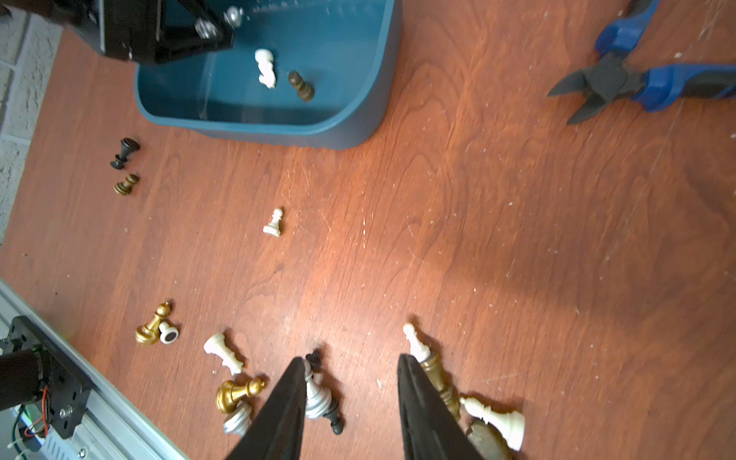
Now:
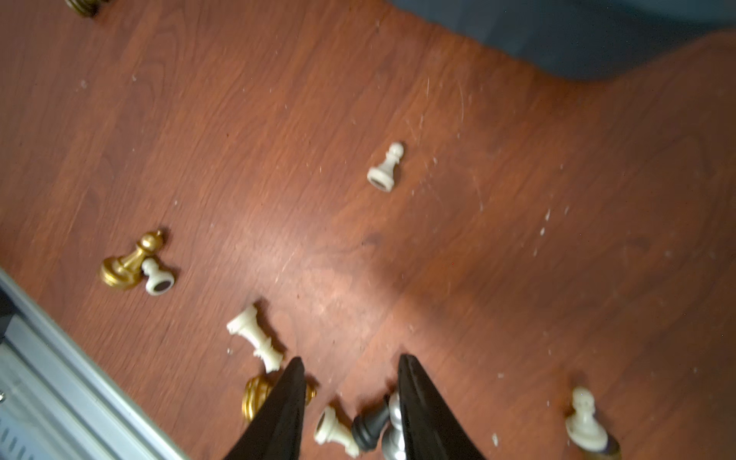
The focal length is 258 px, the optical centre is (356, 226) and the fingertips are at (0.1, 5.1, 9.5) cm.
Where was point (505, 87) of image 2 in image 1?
[324, 161]
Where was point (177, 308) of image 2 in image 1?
[182, 351]
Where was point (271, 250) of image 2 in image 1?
[228, 294]
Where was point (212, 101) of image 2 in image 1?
[188, 217]
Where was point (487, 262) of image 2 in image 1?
[341, 260]
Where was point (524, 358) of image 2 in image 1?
[378, 316]
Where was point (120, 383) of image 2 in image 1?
[153, 420]
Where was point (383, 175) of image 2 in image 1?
[271, 229]
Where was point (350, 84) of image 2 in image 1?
[252, 185]
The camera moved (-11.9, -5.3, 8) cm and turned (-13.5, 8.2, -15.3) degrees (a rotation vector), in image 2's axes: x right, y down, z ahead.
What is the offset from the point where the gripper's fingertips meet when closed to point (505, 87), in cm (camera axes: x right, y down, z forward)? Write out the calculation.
In image 1: (324, 161)
Lens distortion: small
Corrected for the turn = (324, 161) rotated by (13.5, -8.2, 15.3) degrees = (310, 76)
Parallax in x = 310 - 505 = -195 px
Pixels from centre = 310 - 356 = -46 px
Depth = (focal length × move right - pixels from centre × move ahead) / parallax = (258 × (-11.9) - (-46) × 8) / (-195) = (-3070.2 - (-368)) / (-195) = -2702.2 / (-195) = 13.9 cm
Right of the camera ≈ 8.1 cm
Down from the camera ≈ -7.1 cm
From the fingertips = (right, down, depth) - fingertips = (8.1, -7.1, 13.9) - (0.1, 5.1, 9.5) = (8.0, -12.2, 4.4) cm
Between the fingers? no
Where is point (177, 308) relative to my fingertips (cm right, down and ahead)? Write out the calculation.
In image 1: (182, 351)
Lens distortion: small, but non-square pixels can throw off triangulation
Estimated depth ≈ 18.7 cm
Right of the camera ≈ -13.0 cm
Down from the camera ≈ 5.5 cm
From the fingertips = (right, down, depth) - fingertips = (-13.0, 5.5, 18.7) - (0.1, 5.1, 9.5) = (-13.1, 0.4, 9.2) cm
Between the fingers? no
